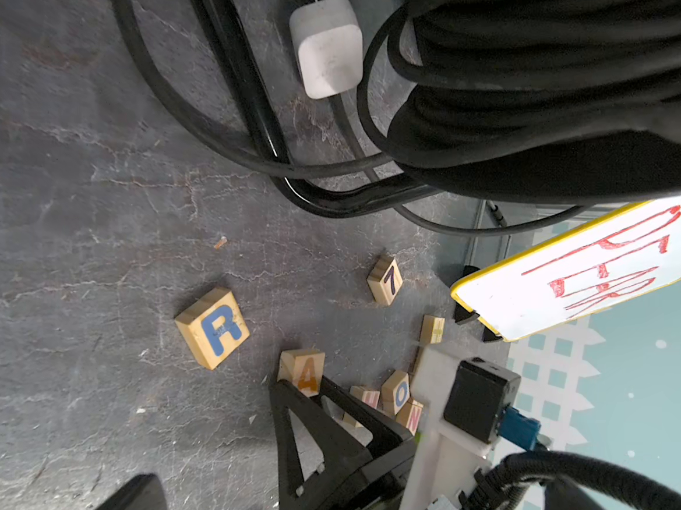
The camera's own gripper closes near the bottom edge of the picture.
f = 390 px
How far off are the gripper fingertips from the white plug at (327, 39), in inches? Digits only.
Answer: 8.1
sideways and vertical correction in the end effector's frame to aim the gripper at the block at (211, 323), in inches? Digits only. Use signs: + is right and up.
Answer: -2.8, -0.9
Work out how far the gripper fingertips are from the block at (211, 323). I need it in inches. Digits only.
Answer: 5.3
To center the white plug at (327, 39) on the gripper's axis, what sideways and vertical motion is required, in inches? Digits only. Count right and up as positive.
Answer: -0.5, 4.0
